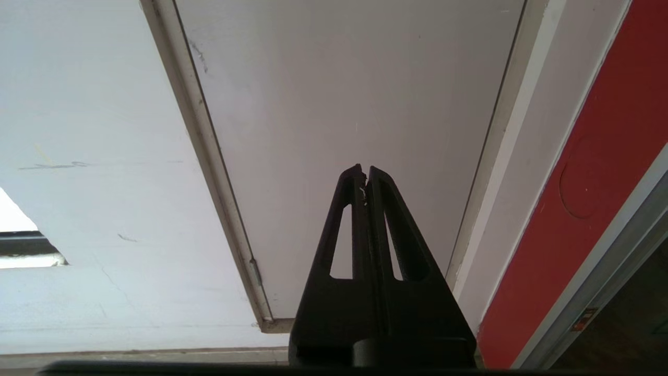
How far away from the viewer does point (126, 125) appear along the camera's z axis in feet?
1.898

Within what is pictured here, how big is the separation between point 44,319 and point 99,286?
30.2 cm

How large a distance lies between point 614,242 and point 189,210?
2.460ft

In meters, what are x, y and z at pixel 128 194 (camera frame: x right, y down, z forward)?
(-0.416, 0.007, 0.681)

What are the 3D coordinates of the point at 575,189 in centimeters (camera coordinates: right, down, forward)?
(40.9, -0.3, 57.4)

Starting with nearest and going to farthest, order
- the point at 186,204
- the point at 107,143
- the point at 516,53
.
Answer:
the point at 516,53 → the point at 107,143 → the point at 186,204

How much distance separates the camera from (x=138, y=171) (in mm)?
642

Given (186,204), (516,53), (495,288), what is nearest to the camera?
(516,53)

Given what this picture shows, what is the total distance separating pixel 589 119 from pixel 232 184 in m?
0.644

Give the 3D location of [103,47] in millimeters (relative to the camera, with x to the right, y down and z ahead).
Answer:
(-340, -211, 495)

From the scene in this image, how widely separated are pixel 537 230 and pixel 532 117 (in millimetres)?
250

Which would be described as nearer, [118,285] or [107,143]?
[107,143]

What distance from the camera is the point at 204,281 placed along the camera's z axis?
87.4 centimetres

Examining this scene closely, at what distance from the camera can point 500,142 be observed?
25.13 inches

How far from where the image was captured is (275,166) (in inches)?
26.50

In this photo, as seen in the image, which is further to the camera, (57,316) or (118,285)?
(57,316)

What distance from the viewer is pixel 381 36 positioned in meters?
0.517

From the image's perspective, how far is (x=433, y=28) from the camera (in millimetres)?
510

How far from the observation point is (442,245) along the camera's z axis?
32.78 inches

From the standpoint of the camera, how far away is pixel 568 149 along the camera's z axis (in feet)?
1.926

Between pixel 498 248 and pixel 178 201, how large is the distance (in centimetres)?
71.4

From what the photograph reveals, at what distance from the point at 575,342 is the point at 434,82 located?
61.6 centimetres

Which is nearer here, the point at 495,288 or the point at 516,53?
the point at 516,53
